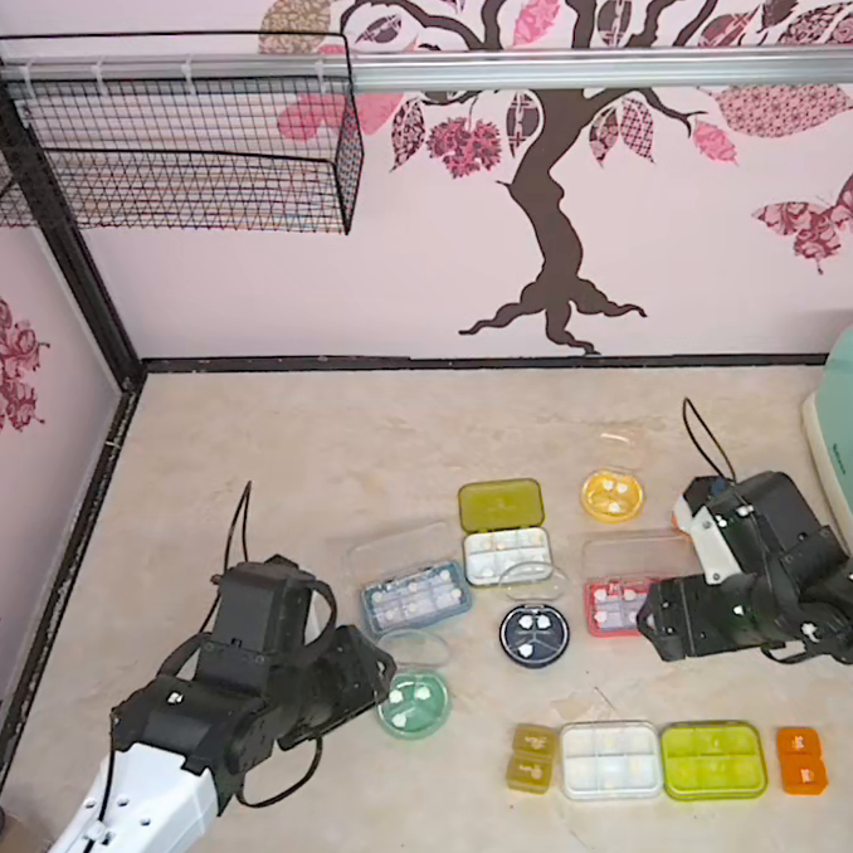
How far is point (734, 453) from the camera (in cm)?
114.0
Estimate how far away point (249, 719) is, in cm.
57.0
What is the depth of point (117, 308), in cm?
119.1
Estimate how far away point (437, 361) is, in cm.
125.6
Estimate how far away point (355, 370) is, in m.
1.224
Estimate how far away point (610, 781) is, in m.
0.869
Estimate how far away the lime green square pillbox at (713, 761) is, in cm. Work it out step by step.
Edge pixels: (662, 761), (764, 761)
True span: about 10.0 cm
Span in the image = 764 - 662 = 102 px
Focal length: about 910 px
Depth = focal length * true span / span in the image = 910 * 10.0 / 102 = 89.2 cm
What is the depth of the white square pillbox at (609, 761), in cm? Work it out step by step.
Edge pixels: (557, 761), (661, 761)
True span: about 9.9 cm
Span in the image = 661 - 557 = 104 px
Depth = focal length * true span / span in the image = 910 * 9.9 / 104 = 86.6 cm
